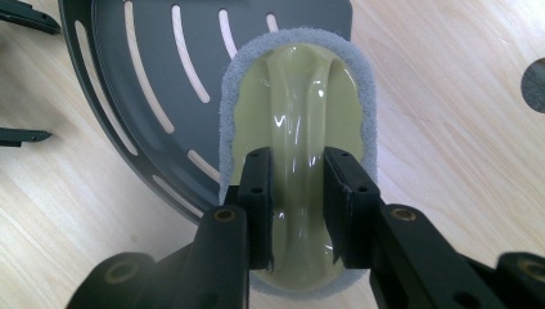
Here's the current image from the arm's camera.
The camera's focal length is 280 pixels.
point column 496, row 216 z distance from camera: 0.252 m.
the scrubber at pixel column 302, row 116 z distance from camera: 0.104 m.
spatial distance the scrubber at pixel column 302, row 116 to point column 516, row 81: 0.253 m.
point column 203, row 32 depth value: 0.237 m.
range to point column 516, row 81: 0.245 m.
3D dist point column 64, row 161 to point column 203, row 32: 0.164 m.
lens-to-point column 14, row 43 distance: 0.235 m.
